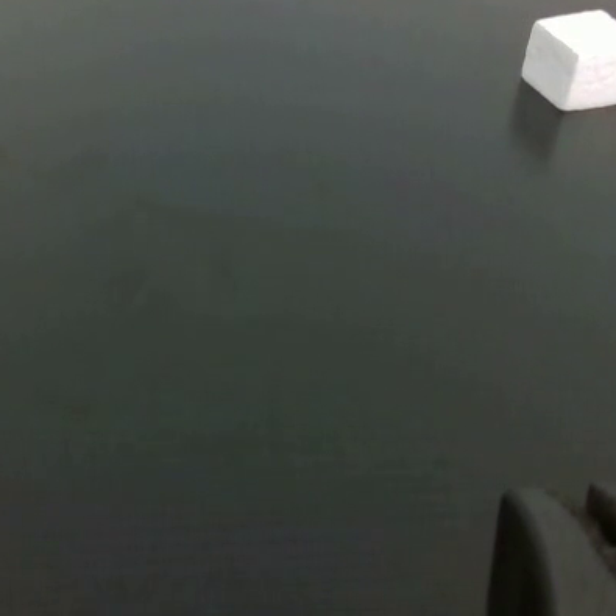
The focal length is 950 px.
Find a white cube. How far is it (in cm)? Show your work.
Location: (587, 58)
Edge pixels: (578, 13), (590, 107)
Apparent size = sqrt((590 - 578)^2 + (107 - 13)^2) = 95 px
True size ≈ 4.3 cm
Distance = focal length * true size / apparent size = 950 * 4.3 / 95 = 43.0 cm
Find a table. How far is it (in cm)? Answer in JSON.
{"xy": [99, 320], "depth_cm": 29.4}
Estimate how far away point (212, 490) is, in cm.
24.2
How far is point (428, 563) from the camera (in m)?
0.226
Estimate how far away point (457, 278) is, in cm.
31.5
